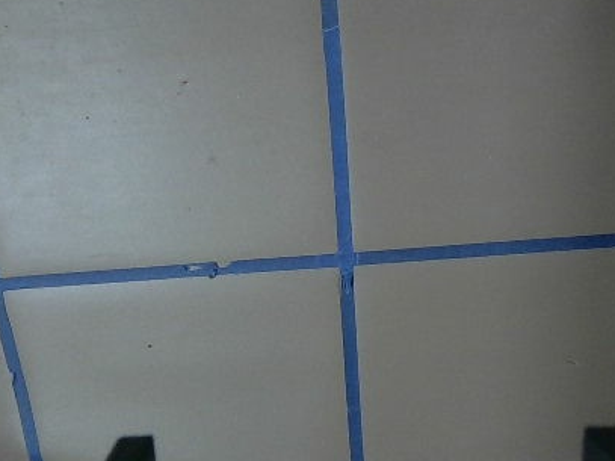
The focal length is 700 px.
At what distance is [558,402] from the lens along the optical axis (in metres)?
0.531

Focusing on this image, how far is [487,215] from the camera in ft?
1.545

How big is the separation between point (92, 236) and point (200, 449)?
0.625ft

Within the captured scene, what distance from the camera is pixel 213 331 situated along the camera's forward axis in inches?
20.08

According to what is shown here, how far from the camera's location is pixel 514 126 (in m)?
0.446

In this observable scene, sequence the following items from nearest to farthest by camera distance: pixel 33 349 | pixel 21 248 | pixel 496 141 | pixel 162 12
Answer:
pixel 162 12, pixel 496 141, pixel 21 248, pixel 33 349

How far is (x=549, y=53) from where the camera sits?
0.427 metres

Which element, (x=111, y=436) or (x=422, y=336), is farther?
(x=111, y=436)

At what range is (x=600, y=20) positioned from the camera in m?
0.419

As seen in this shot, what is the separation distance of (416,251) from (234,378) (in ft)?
0.542

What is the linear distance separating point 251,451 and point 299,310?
0.425 ft

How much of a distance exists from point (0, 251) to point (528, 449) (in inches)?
16.35

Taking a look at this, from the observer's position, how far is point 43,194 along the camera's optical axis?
46.9cm

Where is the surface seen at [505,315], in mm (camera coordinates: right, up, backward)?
(140, -60, -501)

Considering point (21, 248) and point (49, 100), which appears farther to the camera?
point (21, 248)

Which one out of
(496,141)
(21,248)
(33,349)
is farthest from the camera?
(33,349)

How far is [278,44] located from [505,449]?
0.351 meters

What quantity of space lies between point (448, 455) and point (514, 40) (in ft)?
1.041

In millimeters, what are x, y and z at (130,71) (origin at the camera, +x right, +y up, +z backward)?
(-110, 99, -436)

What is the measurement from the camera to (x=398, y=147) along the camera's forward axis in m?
0.453

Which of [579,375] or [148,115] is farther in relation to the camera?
[579,375]

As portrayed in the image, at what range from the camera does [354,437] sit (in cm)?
54.6

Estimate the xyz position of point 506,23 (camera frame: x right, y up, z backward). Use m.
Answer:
(0.121, 0.126, -0.420)
